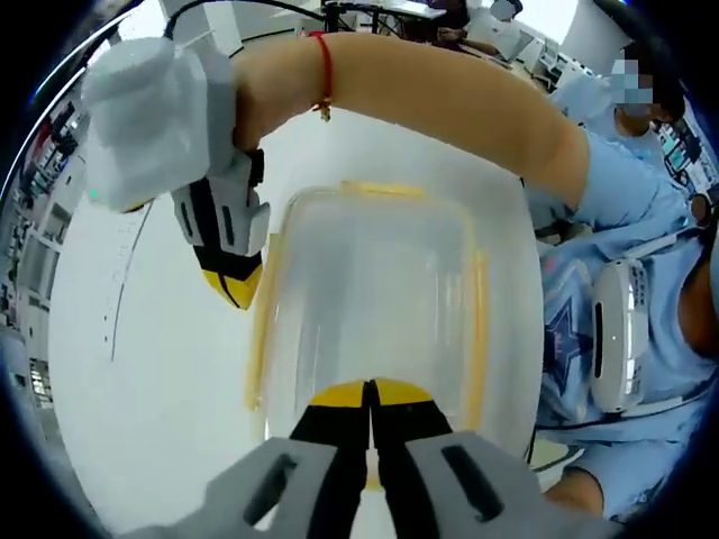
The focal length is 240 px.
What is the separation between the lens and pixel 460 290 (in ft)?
0.718

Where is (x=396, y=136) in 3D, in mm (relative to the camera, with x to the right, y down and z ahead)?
(41, -182, 286)

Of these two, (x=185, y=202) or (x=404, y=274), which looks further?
(x=404, y=274)

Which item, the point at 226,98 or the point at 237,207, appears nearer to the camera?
the point at 226,98

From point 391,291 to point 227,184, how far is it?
16.3 centimetres

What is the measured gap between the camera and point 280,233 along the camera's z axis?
235mm

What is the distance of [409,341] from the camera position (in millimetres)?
203

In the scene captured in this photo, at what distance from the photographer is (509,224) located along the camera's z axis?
9.68 inches

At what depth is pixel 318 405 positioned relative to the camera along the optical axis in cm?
7.7

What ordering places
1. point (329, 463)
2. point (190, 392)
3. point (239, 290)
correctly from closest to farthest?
1. point (329, 463)
2. point (239, 290)
3. point (190, 392)

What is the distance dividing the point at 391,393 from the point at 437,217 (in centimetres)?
20.2

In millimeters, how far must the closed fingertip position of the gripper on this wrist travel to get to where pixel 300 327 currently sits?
99

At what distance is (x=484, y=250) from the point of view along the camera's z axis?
233 mm

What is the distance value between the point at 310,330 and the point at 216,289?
9.1 centimetres

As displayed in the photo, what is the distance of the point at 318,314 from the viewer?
20.9cm

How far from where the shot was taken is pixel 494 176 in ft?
0.885

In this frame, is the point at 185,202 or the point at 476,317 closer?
the point at 185,202

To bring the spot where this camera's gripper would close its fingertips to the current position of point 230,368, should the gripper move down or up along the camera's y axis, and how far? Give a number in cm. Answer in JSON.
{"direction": "down", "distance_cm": 4.6}

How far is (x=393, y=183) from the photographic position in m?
0.258

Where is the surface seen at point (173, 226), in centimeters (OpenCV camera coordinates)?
(-26.1, -5.9, 24.0)

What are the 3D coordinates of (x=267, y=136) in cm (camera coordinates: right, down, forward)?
(-14.4, -19.6, 28.8)

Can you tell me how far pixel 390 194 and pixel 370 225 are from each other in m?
0.045

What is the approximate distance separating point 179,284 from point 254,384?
0.183 meters

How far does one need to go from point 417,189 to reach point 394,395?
0.228 m

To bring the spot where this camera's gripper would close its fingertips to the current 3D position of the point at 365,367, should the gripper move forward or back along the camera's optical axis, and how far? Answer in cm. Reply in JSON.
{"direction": "forward", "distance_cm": 7.1}

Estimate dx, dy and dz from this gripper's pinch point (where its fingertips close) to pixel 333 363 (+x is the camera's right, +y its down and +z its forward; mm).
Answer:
(-26, 32, 72)

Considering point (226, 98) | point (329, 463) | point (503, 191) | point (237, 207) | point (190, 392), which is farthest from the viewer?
point (503, 191)
